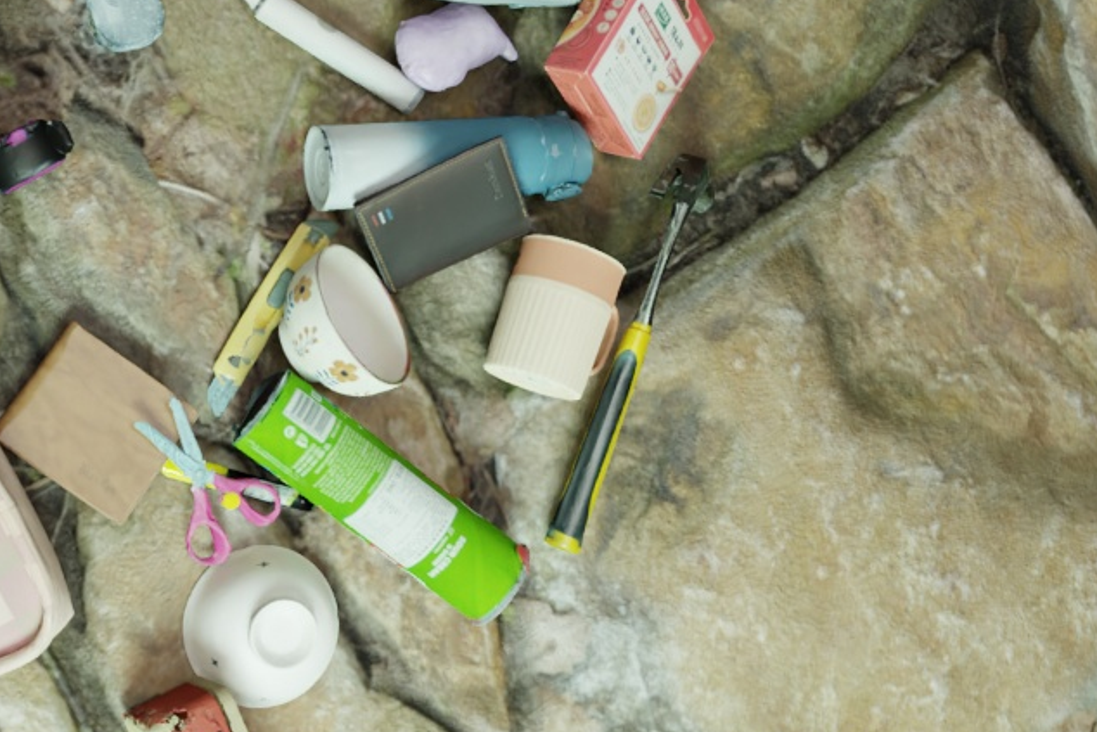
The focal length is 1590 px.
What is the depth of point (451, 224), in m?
1.17
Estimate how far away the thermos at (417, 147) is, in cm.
120.5
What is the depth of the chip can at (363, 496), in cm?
116.5
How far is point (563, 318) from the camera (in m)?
1.18
